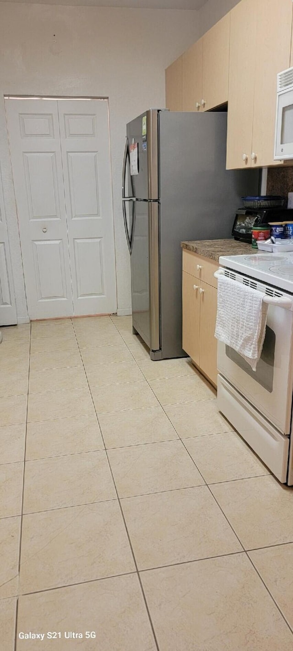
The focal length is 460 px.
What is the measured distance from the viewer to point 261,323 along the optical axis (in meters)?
1.84

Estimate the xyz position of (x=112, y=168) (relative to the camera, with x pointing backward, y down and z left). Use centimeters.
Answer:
(-430, -146, 31)

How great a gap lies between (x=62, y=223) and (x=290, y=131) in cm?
267

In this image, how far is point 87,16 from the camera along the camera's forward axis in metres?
3.89

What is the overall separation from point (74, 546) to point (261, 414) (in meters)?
0.94

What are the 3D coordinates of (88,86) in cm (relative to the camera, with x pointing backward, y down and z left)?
(-406, -209, 51)

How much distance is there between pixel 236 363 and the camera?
7.32ft

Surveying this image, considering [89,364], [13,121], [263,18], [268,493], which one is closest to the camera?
[268,493]

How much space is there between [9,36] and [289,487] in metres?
3.98

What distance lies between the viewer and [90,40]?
3961 mm

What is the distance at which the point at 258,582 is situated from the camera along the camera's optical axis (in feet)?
4.83

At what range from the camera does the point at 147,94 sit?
4.17 meters

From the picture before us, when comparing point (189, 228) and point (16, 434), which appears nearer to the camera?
point (16, 434)

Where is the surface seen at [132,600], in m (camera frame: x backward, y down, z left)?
(-1.42, 0.84, 0.04)

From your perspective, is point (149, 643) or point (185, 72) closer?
point (149, 643)

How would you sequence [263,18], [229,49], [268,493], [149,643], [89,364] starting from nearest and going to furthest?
1. [149,643]
2. [268,493]
3. [263,18]
4. [229,49]
5. [89,364]

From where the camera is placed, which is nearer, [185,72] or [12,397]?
[12,397]

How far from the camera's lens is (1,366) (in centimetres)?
338

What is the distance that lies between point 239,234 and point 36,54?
249cm

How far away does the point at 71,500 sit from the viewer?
189 centimetres

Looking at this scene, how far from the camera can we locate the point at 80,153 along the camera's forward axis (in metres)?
4.22

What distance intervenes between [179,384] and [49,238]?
2156 mm

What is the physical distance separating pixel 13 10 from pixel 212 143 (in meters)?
2.17
